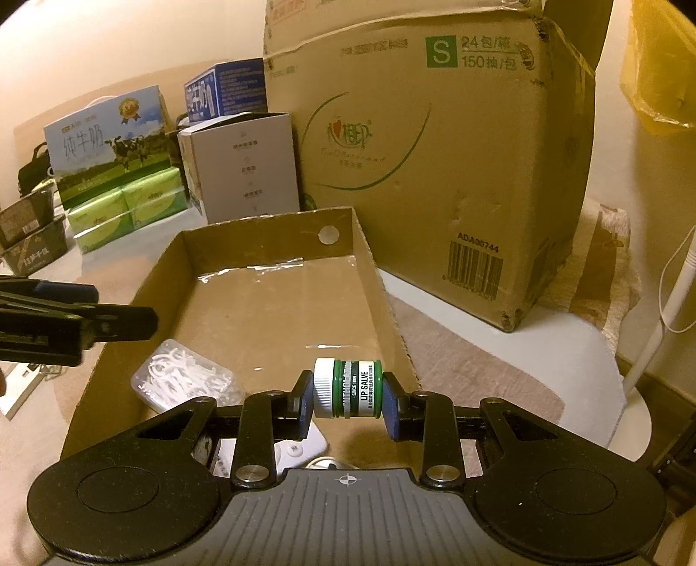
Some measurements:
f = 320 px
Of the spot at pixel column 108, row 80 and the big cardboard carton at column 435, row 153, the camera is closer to the big cardboard carton at column 435, row 153.
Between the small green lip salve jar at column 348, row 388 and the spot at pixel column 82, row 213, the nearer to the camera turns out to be the small green lip salve jar at column 348, row 388.
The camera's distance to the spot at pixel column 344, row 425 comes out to 21 cm.
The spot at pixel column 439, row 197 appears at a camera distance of 27 cm.
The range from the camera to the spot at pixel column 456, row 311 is 31 cm.
